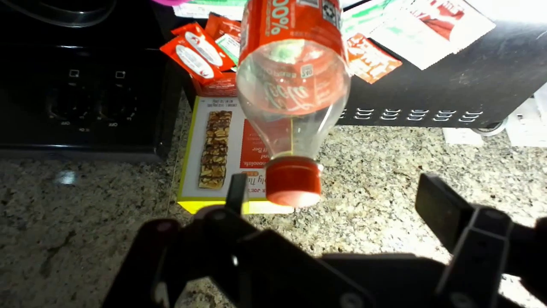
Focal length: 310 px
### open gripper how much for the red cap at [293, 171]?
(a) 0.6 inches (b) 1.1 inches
(b) 1.1 inches

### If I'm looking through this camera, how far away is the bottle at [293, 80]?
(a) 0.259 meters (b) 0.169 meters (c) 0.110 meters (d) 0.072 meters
(b) 0.169 meters

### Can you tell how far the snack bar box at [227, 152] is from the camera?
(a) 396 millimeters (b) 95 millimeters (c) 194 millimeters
(a) 396 millimeters

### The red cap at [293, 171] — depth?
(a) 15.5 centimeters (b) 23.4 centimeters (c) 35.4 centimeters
(a) 15.5 centimeters

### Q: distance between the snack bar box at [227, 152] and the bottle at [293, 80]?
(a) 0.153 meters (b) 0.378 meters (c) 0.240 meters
(c) 0.240 meters

